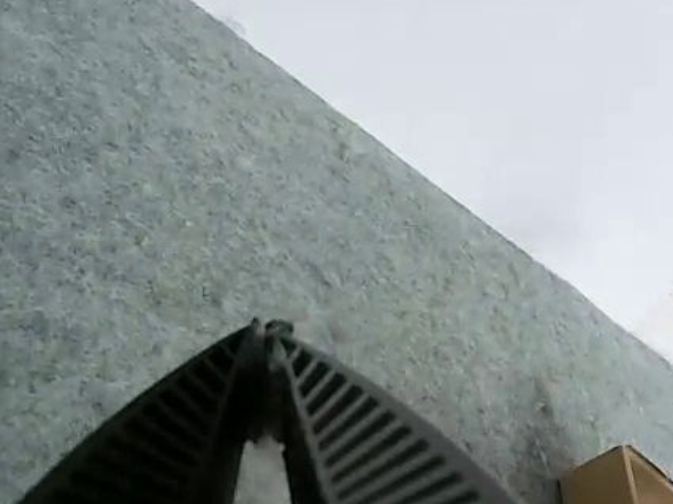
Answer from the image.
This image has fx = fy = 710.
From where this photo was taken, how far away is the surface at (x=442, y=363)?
38.1 centimetres.
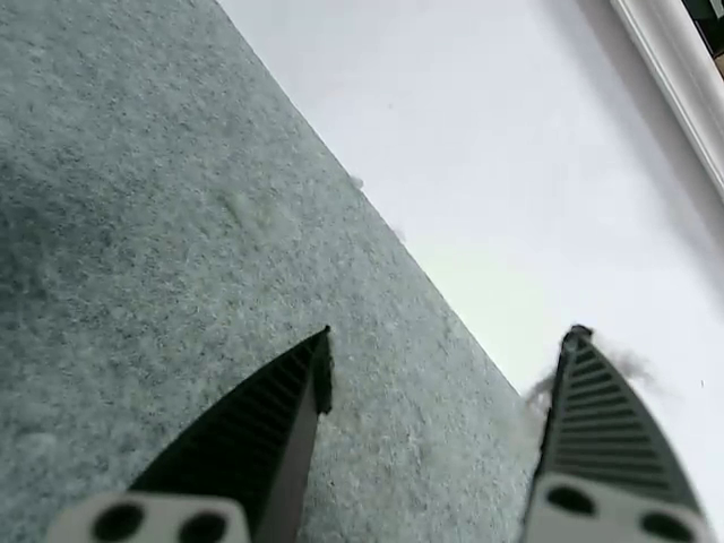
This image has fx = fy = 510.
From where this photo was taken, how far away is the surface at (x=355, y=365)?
33.4 centimetres.
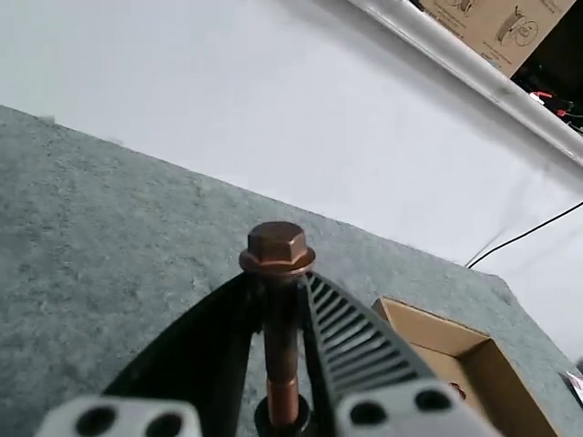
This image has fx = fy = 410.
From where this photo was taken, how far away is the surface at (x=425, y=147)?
57.2 centimetres.
